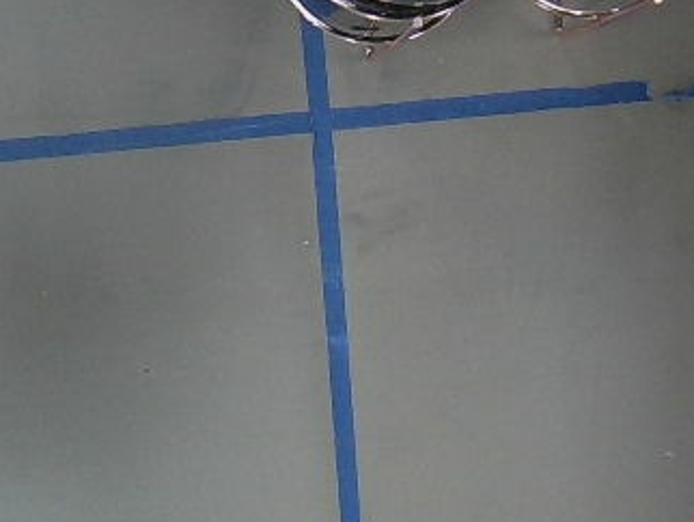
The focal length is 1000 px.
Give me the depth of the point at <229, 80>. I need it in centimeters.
46.4 centimeters
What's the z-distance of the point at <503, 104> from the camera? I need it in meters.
0.477 meters
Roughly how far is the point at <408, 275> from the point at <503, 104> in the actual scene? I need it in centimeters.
9.0 centimeters
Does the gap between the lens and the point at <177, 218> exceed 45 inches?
no
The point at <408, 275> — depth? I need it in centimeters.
47.9 centimeters
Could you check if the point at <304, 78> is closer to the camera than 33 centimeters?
no
